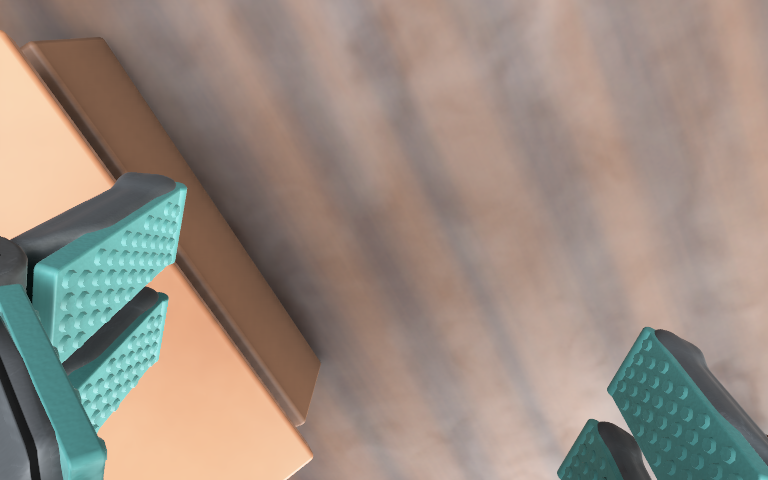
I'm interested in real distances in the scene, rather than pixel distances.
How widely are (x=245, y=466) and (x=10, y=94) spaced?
0.147 m

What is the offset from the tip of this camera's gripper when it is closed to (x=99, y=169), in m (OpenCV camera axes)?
(-0.092, -0.048, 0.033)

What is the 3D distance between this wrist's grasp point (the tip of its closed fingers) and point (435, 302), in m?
0.125

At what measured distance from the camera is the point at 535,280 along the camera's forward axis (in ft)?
0.817

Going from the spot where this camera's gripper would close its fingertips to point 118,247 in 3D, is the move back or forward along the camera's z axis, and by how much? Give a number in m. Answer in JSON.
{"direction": "back", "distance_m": 0.038}

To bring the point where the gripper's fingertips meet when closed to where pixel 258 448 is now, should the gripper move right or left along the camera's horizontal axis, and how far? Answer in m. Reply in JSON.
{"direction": "left", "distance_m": 0.049}

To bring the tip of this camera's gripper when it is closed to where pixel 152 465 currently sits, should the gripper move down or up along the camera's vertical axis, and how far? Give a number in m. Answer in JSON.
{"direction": "down", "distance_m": 0.053}

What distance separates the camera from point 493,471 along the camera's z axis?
29.7 cm

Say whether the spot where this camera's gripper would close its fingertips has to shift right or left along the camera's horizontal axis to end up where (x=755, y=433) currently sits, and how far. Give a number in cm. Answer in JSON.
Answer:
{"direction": "right", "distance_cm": 6.6}

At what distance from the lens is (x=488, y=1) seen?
0.204 m

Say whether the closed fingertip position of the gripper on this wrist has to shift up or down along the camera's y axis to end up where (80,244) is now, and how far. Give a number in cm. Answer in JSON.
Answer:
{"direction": "up", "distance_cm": 2.5}

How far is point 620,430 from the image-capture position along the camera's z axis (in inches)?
5.38

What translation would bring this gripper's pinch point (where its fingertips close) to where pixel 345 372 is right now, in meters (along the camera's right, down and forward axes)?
(-0.022, 0.044, 0.142)

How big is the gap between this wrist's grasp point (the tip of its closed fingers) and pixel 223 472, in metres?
0.106

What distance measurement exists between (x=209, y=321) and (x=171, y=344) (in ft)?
0.047

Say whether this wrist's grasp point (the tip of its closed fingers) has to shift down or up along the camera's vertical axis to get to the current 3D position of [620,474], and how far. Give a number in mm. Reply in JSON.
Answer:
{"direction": "down", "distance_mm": 29}

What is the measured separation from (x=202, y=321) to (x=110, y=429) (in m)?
0.046

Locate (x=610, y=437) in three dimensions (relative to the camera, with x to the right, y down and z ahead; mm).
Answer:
(57, 49, 132)

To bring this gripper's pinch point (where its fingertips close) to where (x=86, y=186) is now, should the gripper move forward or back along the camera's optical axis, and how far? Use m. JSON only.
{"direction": "forward", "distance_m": 0.032}

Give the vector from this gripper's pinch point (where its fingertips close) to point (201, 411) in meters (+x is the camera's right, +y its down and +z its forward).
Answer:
(-0.067, 0.036, 0.055)
